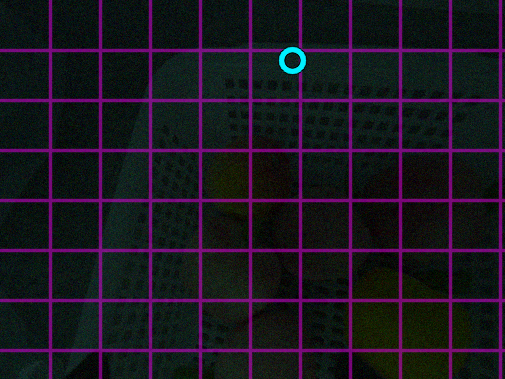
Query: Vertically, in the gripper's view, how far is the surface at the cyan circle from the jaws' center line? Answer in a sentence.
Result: In the gripper frame, the vertical correction needed to align with the surface at the cyan circle is 9.1 cm up.
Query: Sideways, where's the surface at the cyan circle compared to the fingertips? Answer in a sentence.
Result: The off-center distance of the surface at the cyan circle from the gripper centerline is 4.6 cm right.
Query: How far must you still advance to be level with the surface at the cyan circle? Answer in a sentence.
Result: The approach-axis offset between the TCP and the surface at the cyan circle is 14.1 cm.
